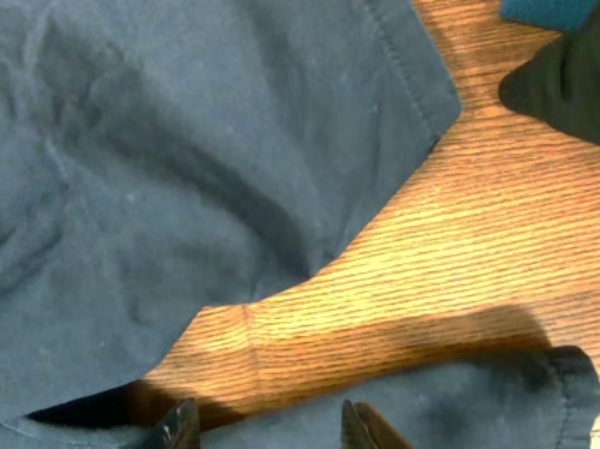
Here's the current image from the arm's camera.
Prompt: Tell the distance of the fingers tips to the leg hem at column 541, row 410. A rough figure will do.
Response: roughly 11 cm

